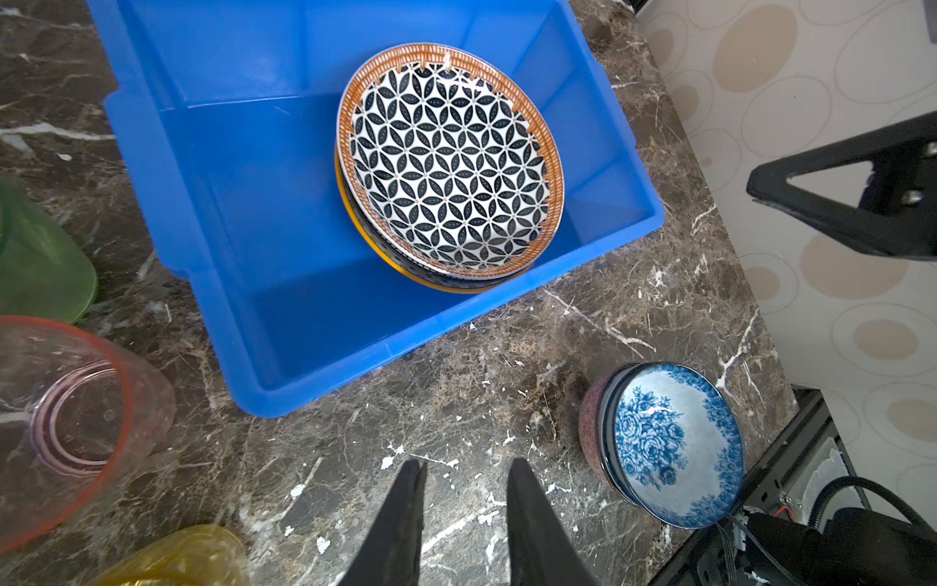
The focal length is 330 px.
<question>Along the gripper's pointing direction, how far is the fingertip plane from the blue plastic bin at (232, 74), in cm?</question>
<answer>22.8</answer>
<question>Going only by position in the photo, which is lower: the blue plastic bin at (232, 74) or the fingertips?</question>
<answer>the fingertips</answer>
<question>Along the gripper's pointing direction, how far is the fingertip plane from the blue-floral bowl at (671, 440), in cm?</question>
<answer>15.5</answer>
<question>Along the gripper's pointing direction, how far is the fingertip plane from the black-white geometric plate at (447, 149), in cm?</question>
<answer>27.2</answer>
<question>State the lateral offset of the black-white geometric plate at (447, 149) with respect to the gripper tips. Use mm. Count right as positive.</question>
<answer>-12</answer>
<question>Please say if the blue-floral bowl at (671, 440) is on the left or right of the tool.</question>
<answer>right</answer>
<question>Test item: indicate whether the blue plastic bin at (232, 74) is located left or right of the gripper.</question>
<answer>left</answer>
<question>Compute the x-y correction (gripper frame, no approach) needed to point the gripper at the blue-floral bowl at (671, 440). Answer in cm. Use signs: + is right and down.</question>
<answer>(19.9, 16.8)</answer>
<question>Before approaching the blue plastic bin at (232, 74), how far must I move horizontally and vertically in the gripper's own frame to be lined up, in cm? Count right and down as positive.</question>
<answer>(-17.0, -11.4)</answer>
